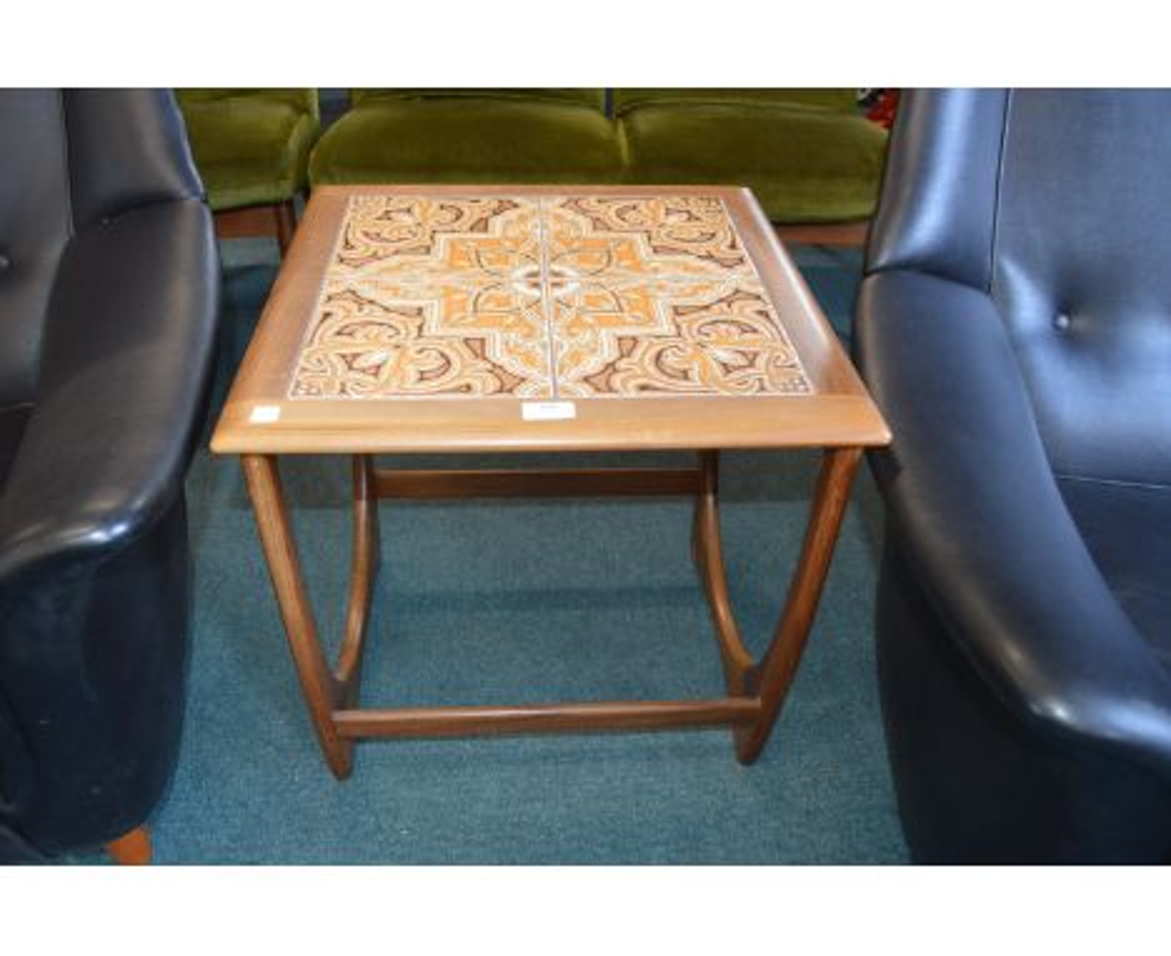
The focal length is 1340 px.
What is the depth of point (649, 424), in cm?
140.9
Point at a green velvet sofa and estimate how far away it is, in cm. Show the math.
Position in the image: (616, 143)
Opposite edges: (326, 133), (882, 153)
Size in pixels = √((882 - 326)² + (153 - 133)²) = 556 px
Physical size ≈ 102.0 cm
Distance = focal length × physical size / size in pixels = 1340 × 102.0 / 556 = 245.8 cm
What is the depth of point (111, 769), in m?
1.484
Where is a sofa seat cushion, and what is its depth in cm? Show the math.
Position in the image: (469, 143)
Opposite edges: (319, 143), (616, 143)
Size in pixels = 616 - 319 = 297 px
Physical size ≈ 54.1 cm
Distance = focal length × physical size / size in pixels = 1340 × 54.1 / 297 = 244.1 cm
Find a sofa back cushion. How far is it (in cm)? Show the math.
Position in the image: (486, 93)
Opposite edges: (351, 93), (604, 96)
Size in pixels = √((604 - 351)² + (96 - 93)²) = 253 px
Physical size ≈ 50.8 cm
Distance = focal length × physical size / size in pixels = 1340 × 50.8 / 253 = 269.1 cm
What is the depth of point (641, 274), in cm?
164.3
